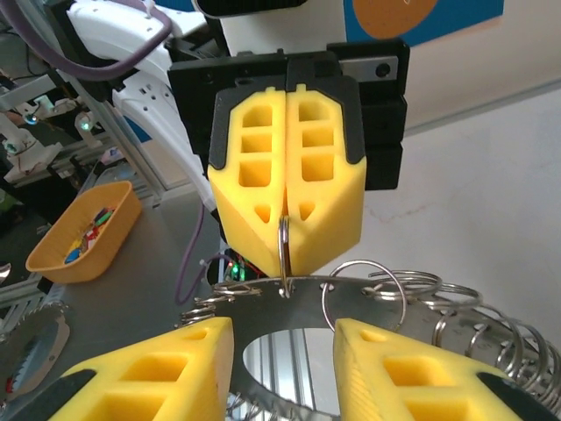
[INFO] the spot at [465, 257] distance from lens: 451 mm
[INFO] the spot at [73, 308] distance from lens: 621 mm
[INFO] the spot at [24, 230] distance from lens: 2780 mm
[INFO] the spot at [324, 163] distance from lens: 108 mm
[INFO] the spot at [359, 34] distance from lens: 641 mm
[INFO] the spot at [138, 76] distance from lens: 415 mm
